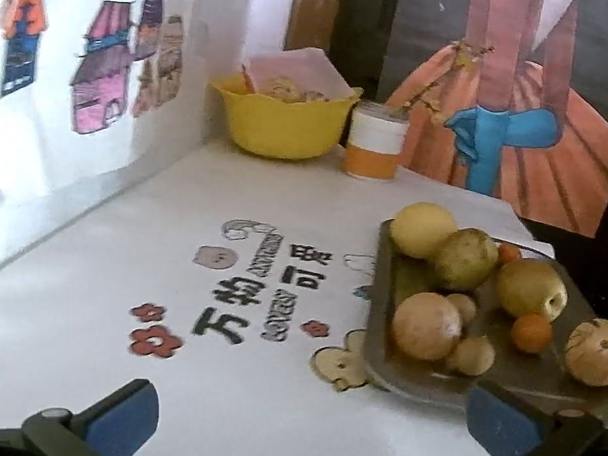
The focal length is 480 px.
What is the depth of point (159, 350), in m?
0.263
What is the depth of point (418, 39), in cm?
90.4
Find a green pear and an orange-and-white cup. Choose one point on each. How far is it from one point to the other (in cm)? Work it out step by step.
Green pear: at (463, 259), depth ≈ 39.0 cm
Orange-and-white cup: at (374, 140), depth ≈ 65.1 cm
Offset across the image ≈ 17.5 cm
Depth offset = 65.1 − 39.0 = 26.1 cm
Total distance = √(offset across the image² + depth offset²) = √(17.5² + 26.1²) = 31.4 cm
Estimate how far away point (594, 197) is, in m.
0.984
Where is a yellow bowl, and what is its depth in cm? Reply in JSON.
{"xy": [281, 126], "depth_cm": 62.1}
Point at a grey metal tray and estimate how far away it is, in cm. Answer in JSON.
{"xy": [384, 335], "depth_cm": 30.3}
